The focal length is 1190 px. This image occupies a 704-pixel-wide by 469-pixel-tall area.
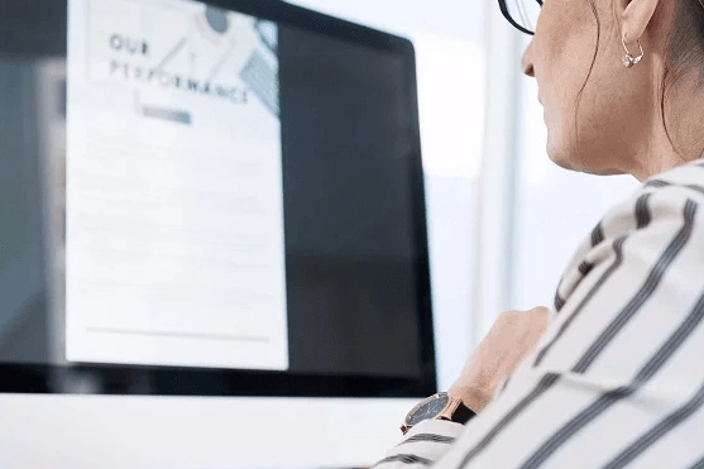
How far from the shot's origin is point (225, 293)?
113 centimetres

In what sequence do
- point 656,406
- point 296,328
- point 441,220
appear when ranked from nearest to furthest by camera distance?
point 656,406 → point 296,328 → point 441,220

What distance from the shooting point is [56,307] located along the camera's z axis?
1012 mm

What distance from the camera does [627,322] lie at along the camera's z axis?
591mm

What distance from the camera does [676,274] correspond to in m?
0.59

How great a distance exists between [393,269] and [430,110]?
1671 mm

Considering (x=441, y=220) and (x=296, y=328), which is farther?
(x=441, y=220)

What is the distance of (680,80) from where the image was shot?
87 cm

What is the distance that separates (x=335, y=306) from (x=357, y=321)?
0.11 ft

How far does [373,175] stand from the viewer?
50.9 inches

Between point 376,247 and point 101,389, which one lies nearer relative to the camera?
point 101,389

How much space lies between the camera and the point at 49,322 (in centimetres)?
101

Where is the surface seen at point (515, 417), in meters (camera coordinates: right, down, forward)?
(0.08, 0.09, 0.59)

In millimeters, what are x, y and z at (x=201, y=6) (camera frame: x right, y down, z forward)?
(-149, -225, 1163)

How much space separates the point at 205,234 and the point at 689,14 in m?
0.49

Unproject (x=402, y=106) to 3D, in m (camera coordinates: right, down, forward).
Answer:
(0.06, -0.14, 1.33)

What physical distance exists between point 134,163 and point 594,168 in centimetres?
41

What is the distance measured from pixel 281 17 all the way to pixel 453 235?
1835 mm

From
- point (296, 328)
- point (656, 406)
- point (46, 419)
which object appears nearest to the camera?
point (656, 406)

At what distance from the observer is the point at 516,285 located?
2935mm

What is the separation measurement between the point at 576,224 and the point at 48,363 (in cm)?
203

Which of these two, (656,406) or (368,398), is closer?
(656,406)

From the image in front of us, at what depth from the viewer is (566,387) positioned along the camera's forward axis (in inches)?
23.2
